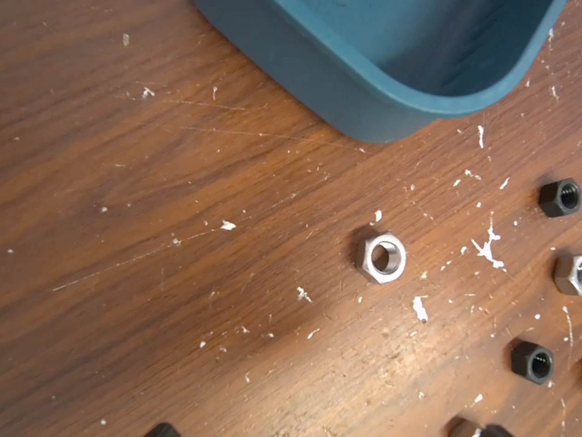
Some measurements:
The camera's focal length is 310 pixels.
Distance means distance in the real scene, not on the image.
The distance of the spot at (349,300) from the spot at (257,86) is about 113 millimeters.
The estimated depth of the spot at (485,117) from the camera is 186 millimeters.
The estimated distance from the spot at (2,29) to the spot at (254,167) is 113 millimeters.
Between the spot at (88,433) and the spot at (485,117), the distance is 260 millimeters.
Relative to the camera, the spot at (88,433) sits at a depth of 138 millimeters.
